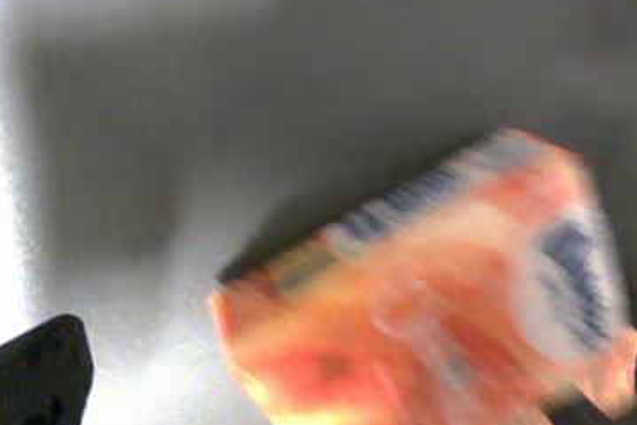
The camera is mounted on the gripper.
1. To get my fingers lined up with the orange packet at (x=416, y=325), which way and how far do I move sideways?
1.1 cm right
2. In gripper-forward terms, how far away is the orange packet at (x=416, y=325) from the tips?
about 0.9 cm
